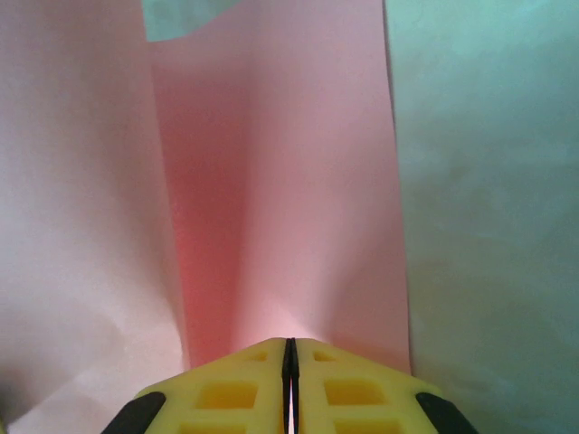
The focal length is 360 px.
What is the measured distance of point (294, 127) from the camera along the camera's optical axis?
0.303 feet

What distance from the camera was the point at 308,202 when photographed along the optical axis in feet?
0.310

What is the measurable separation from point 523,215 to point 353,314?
4.7 centimetres

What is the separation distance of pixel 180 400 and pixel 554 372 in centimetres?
6.7

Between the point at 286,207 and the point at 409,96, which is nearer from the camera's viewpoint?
the point at 409,96

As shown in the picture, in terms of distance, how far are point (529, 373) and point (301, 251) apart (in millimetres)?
57

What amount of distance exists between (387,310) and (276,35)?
7.4 cm

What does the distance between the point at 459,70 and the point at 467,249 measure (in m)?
0.033

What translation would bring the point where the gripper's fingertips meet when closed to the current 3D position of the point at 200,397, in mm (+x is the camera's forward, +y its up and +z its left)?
(-28, 3, 17)

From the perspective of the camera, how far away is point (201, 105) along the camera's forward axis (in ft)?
0.387

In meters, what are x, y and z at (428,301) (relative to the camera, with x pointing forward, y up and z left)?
(0.077, -0.018, -0.030)

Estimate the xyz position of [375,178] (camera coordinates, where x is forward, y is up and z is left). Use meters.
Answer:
(0.080, 0.009, -0.019)

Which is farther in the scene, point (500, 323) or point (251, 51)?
point (251, 51)

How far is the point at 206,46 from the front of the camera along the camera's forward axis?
110 mm

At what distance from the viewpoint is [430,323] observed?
0.255ft

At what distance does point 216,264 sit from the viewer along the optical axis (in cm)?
13.0

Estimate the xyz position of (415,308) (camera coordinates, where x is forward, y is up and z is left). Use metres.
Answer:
(0.080, -0.020, -0.028)

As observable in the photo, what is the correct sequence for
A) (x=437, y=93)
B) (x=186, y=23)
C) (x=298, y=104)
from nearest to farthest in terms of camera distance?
(x=437, y=93), (x=298, y=104), (x=186, y=23)

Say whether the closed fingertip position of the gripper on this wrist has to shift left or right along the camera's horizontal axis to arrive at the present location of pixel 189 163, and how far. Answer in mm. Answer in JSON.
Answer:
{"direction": "left", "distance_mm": 37}

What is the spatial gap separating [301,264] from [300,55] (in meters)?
0.055

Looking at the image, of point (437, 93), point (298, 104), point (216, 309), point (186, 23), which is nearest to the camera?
point (437, 93)

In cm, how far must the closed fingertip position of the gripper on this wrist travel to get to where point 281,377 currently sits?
2.3

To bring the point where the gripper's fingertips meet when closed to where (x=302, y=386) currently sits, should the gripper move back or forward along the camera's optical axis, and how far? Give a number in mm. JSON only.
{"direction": "back", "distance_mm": 28}

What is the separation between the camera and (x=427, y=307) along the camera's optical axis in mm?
78

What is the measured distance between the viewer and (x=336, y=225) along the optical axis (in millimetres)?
90

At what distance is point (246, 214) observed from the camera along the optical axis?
0.372 feet
